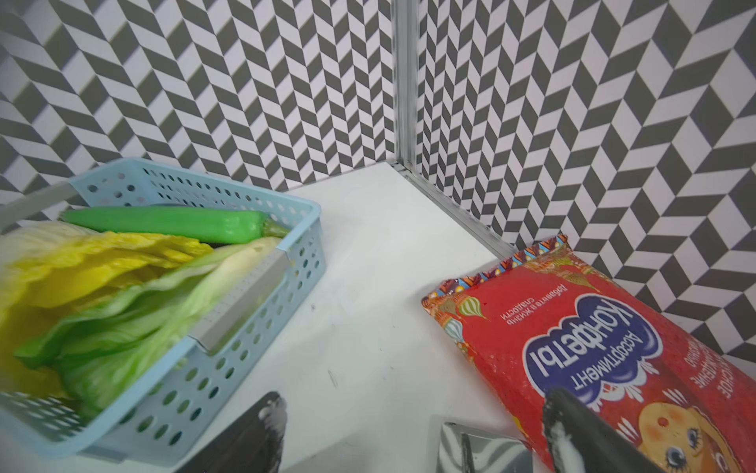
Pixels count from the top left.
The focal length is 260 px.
The basket at 196,180: how far above or below the gripper axis, as the wrist camera sees it? (in inches) Digits only. Use signs: + is up.
0.5
teleop check: sideways distance from claw to the basket at 196,180? (in inches) Digits only. Count right as positive.
-9.3
Say whether the red bag at 593,348 is left of the gripper. Write 1 for yes and 0 for no.
0
